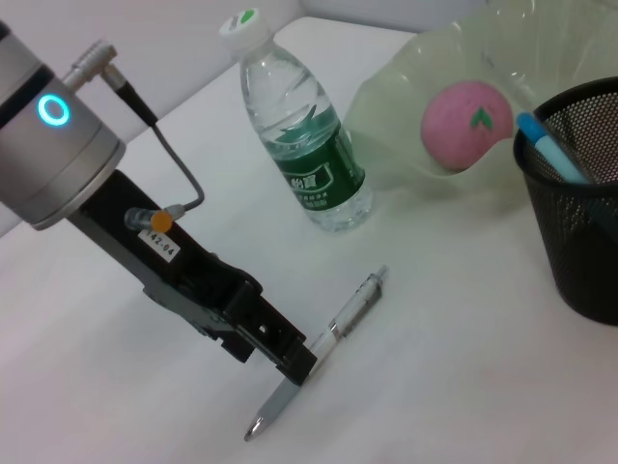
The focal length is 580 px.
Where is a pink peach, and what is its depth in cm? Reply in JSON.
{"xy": [465, 122], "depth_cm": 42.2}
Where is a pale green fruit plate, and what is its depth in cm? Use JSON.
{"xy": [406, 107], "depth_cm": 51.2}
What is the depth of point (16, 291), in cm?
64.7
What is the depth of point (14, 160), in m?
0.25
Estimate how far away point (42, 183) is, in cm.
25.2
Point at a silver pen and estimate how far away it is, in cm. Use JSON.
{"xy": [343, 319], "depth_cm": 39.2}
